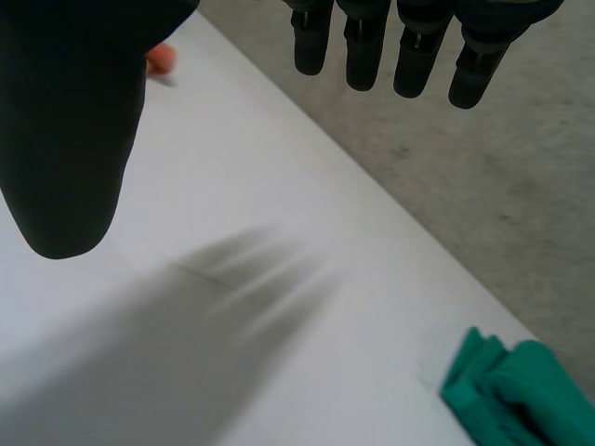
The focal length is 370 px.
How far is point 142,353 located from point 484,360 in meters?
0.328

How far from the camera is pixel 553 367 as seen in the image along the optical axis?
15.01 inches

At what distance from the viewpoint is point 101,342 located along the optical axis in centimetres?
17.6

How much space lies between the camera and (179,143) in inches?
13.67

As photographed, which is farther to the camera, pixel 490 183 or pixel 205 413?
pixel 490 183

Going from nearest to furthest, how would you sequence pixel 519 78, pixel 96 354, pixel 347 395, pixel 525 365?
pixel 96 354
pixel 347 395
pixel 525 365
pixel 519 78

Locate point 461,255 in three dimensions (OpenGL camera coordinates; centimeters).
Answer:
(29.7, -6.2, -64.8)

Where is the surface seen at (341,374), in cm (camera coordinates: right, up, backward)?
(3.4, -11.0, -26.0)

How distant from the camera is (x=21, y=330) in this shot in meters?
0.158

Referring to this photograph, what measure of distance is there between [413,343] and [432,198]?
0.367 m

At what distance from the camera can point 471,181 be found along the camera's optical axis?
2.023 feet

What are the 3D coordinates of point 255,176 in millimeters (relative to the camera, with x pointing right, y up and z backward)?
(-42, 47, -393)

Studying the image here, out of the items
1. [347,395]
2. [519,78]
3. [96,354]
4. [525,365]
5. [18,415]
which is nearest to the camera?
[18,415]

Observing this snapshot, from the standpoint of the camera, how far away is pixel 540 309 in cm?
60.6

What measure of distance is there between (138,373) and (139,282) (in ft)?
0.178

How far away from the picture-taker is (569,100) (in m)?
0.534

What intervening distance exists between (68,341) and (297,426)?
130 mm

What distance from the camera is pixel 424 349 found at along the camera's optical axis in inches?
13.85

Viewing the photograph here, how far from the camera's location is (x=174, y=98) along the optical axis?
0.407 meters

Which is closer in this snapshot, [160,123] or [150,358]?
[150,358]

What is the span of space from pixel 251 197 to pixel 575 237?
0.524 m

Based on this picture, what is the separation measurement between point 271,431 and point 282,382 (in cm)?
3.1

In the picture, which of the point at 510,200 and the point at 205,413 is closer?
the point at 205,413
